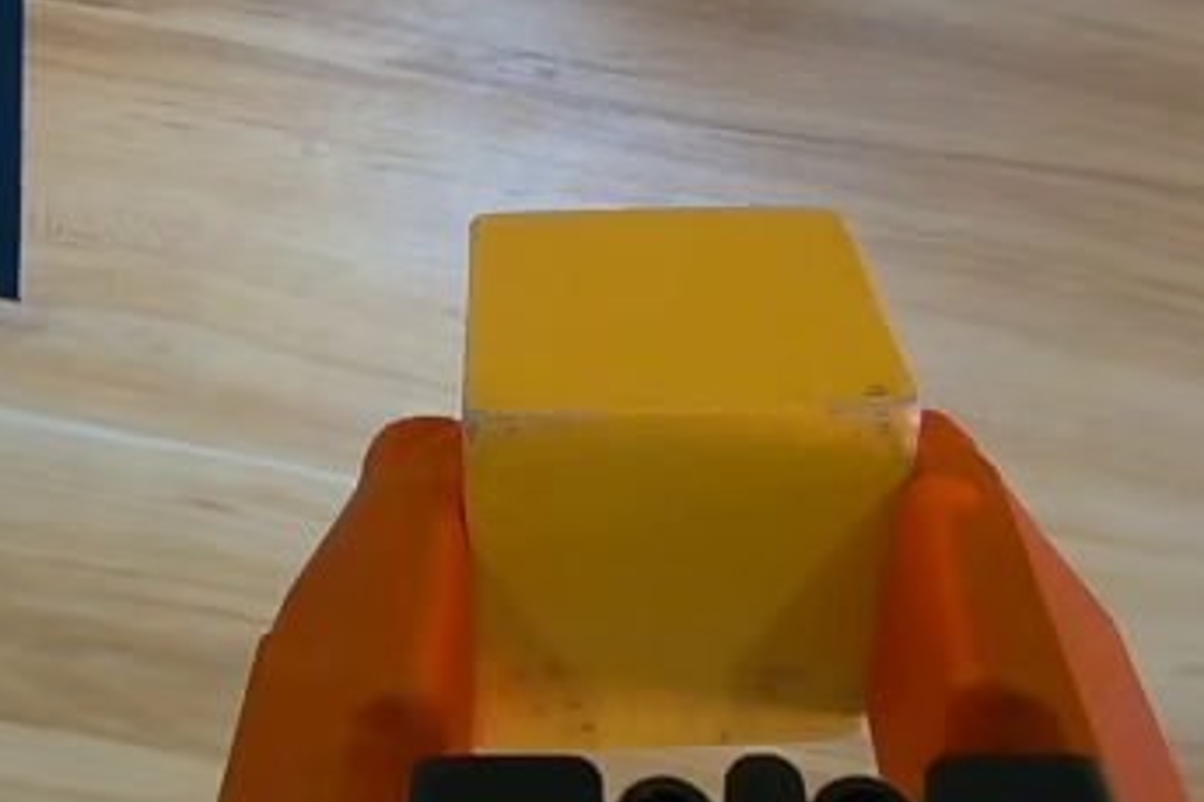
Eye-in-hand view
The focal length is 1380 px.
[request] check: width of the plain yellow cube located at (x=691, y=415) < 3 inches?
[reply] yes
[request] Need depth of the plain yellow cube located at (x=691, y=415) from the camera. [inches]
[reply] approximately 4.8 inches
